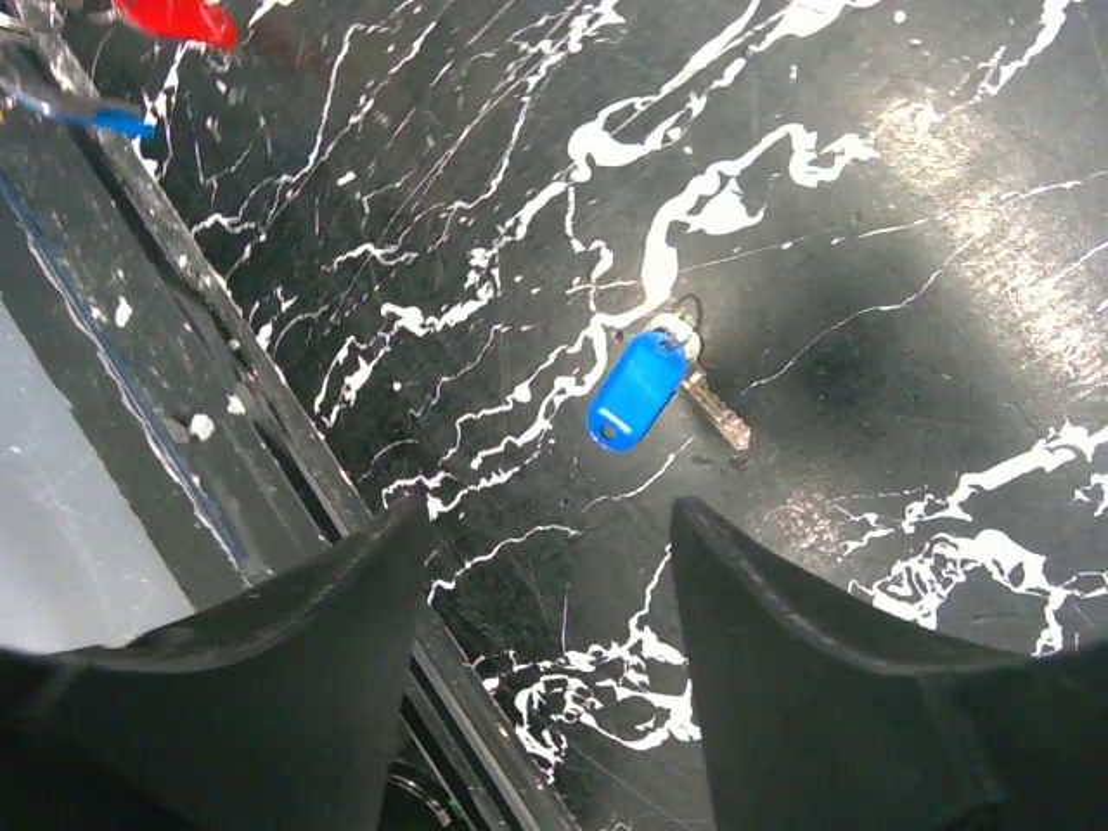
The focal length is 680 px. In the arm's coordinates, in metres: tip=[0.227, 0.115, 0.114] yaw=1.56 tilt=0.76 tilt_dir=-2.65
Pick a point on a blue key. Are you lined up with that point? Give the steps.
Blue key: pixel (648, 373)
Spot straight below the gripper: (670, 422)
Offset right in the picture ≈ -0.007 m
Offset up in the picture ≈ 0.017 m
Picture right, in the arm's axes = (cos(yaw), sin(yaw)) = (cos(1.56), sin(1.56)) = (0.011, 1.000)
Picture up, in the arm's axes = (-sin(yaw), cos(yaw)) = (-1.000, 0.011)
Move = offset right * picture right + offset up * picture up = -0.007 * (0.011, 1.000) + 0.017 * (-1.000, 0.011) = (-0.017, -0.007) m
New position = tip + move = (0.227, 0.115) + (-0.017, -0.007) = (0.210, 0.108) m
Distance to move = sqrt((-0.017)^2 + (-0.007)^2) = 0.018 m
Lined up (within 0.02 m)? 0.018 < 0.02, so yes
